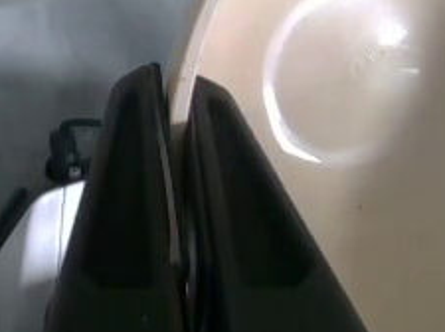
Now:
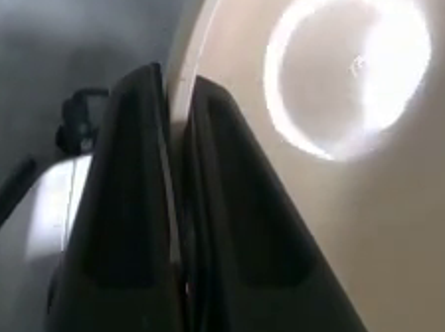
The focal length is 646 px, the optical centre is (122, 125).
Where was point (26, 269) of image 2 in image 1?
[22, 299]
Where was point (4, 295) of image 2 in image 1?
[2, 325]
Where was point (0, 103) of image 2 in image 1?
out of view
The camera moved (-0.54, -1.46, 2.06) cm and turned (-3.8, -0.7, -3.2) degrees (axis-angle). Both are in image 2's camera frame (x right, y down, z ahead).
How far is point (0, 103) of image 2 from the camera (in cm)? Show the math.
Match in image 1: out of view, so can't triangulate
Depth ≈ 71.9 cm
